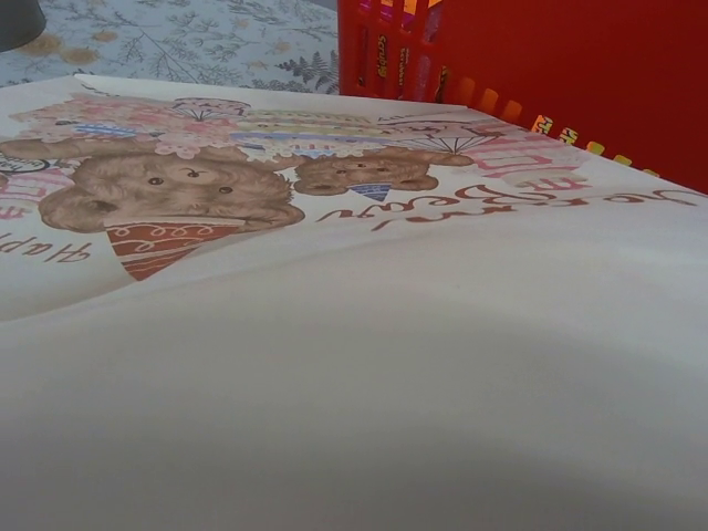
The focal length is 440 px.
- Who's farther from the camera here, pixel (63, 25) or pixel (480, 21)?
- Pixel (63, 25).
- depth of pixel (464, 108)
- 257 millimetres.
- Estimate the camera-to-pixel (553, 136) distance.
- 236 millimetres.
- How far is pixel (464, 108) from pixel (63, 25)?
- 398 millimetres.
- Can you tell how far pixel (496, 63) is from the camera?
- 228 millimetres.
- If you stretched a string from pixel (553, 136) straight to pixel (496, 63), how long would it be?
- 50 millimetres.
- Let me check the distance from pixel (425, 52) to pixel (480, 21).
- 38 millimetres.
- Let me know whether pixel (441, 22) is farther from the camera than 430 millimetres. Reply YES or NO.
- NO.
